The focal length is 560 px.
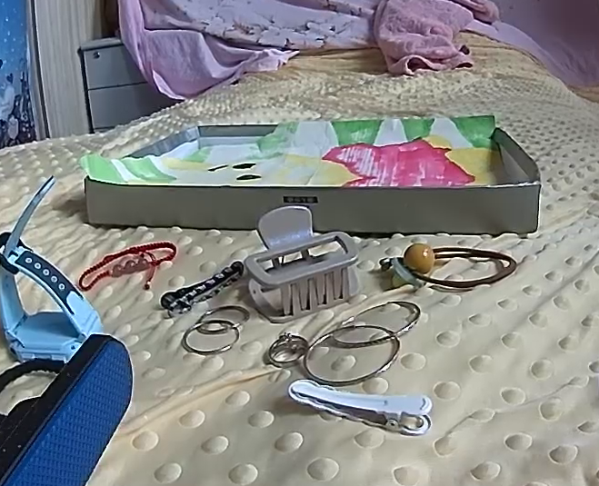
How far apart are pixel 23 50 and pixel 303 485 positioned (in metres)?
1.416

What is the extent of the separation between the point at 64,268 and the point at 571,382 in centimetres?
31.4

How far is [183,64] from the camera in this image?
1558 mm

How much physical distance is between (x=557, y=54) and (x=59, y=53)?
4.996ft

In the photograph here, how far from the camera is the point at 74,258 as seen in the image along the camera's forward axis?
1.221 feet

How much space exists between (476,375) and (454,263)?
10.7 centimetres

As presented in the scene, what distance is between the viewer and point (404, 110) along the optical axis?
87.2 centimetres

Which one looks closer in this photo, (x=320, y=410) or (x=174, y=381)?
(x=320, y=410)

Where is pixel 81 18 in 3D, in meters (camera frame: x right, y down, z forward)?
(-0.723, -0.698, 1.604)

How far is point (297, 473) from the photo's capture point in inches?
7.57

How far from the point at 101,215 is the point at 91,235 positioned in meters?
0.019

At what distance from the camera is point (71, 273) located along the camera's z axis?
355 millimetres

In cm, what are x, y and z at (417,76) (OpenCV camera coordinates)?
(26.5, -37.5, 120.4)

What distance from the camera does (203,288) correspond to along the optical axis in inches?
12.98

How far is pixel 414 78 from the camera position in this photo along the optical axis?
110.0cm

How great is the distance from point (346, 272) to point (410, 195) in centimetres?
8.7

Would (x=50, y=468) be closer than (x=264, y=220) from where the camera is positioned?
Yes

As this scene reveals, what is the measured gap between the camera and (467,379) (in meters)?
0.231

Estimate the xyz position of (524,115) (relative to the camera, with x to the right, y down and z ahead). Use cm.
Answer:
(31.4, -17.6, 72.5)

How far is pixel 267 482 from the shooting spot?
191mm

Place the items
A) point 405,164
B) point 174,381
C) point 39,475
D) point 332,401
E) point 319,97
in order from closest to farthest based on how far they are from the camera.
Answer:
point 39,475, point 332,401, point 174,381, point 405,164, point 319,97

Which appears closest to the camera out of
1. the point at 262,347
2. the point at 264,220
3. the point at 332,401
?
the point at 332,401

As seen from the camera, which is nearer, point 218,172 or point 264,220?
point 264,220
